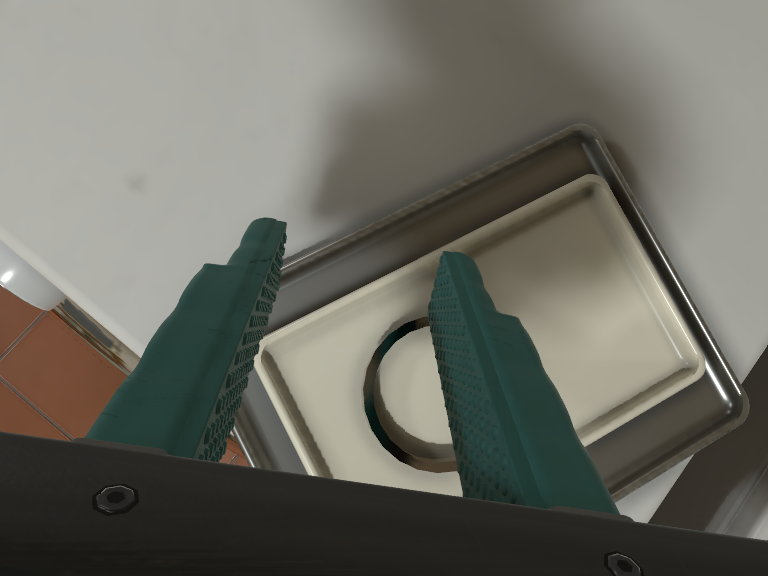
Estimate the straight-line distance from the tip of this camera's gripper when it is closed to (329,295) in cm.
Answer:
5.9

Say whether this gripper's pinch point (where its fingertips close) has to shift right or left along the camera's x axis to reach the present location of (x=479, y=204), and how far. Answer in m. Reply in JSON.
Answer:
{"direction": "right", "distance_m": 0.050}

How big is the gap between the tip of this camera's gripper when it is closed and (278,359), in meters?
0.068

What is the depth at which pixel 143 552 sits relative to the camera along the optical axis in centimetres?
6.3

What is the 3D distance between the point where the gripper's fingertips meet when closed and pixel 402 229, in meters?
0.069

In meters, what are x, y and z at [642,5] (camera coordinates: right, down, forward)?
(0.127, -0.138, 0.308)

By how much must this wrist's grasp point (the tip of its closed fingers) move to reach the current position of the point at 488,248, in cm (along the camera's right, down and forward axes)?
(5.3, -1.1, 6.4)

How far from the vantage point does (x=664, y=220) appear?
292 mm

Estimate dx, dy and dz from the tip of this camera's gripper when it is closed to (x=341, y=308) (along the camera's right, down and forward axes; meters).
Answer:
(-0.009, 0.014, 0.045)

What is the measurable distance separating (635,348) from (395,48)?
0.172 m

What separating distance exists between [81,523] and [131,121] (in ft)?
0.783

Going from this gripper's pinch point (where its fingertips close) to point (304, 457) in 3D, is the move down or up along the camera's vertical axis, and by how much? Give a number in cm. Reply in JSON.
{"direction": "down", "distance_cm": 7.2}

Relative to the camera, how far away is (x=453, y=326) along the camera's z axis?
16.7cm

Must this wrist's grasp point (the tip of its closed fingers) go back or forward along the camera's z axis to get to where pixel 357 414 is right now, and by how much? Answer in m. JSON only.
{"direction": "forward", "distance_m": 0.047}

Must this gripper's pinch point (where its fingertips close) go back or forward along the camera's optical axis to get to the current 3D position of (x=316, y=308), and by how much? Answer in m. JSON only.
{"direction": "forward", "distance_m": 0.055}

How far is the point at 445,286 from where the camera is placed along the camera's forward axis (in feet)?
0.626

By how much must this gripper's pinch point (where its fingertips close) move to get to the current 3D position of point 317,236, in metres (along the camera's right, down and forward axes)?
(-0.021, -0.016, 0.064)

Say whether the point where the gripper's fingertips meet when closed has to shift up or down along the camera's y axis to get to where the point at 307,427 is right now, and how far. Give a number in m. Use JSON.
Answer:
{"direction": "down", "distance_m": 0.062}

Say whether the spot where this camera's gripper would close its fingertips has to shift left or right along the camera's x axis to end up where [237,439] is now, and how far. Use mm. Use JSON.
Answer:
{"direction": "left", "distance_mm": 49}

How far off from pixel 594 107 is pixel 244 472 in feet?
0.891
